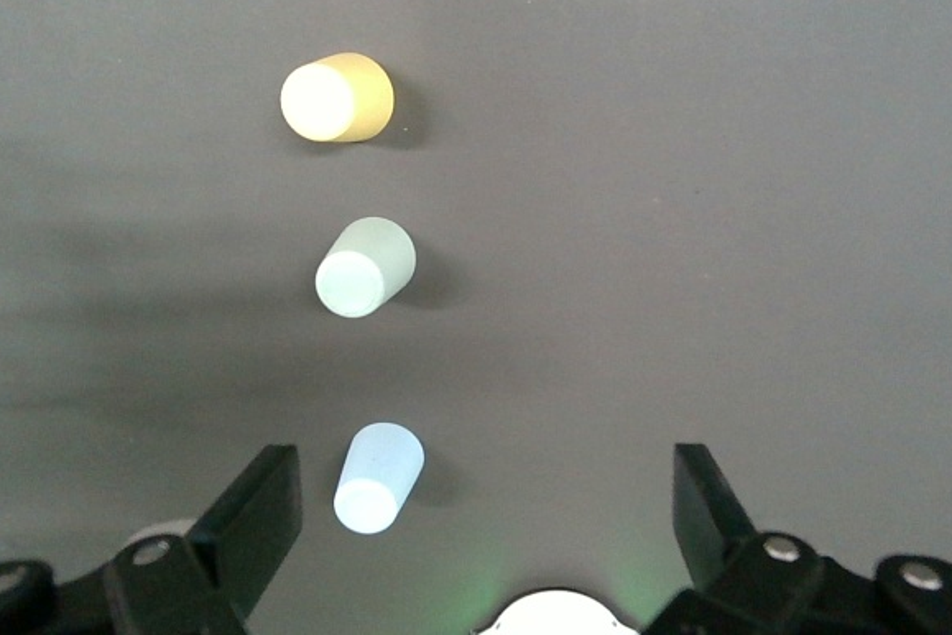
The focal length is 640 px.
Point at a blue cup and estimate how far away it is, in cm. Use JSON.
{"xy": [380, 476], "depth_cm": 56.7}
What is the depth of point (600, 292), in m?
0.595
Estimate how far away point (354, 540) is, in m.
0.679
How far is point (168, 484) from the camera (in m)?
0.667
